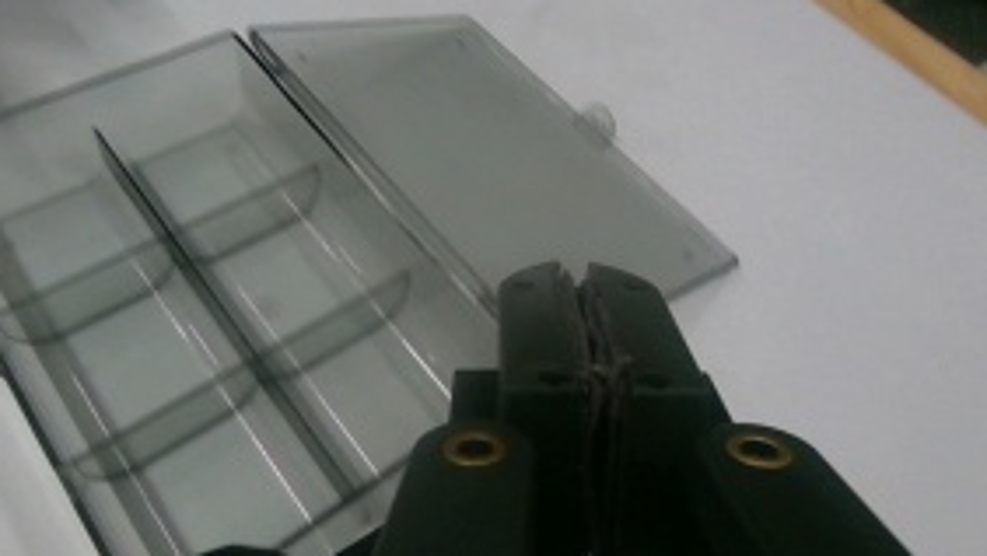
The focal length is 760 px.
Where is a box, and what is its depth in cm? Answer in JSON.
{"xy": [190, 333], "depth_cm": 26.7}
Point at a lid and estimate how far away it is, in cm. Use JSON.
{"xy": [491, 155], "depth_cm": 33.7}
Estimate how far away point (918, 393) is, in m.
0.299
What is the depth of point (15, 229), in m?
0.282
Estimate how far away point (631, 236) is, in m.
0.324
